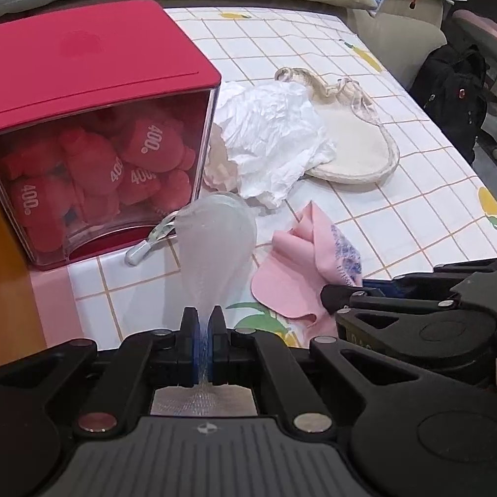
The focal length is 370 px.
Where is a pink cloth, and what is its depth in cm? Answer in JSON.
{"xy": [312, 256], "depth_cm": 23.0}
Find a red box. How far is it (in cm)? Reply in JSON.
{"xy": [91, 114], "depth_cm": 15.5}
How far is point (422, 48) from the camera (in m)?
0.752
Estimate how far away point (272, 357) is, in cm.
8.8
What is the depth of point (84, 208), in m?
0.202
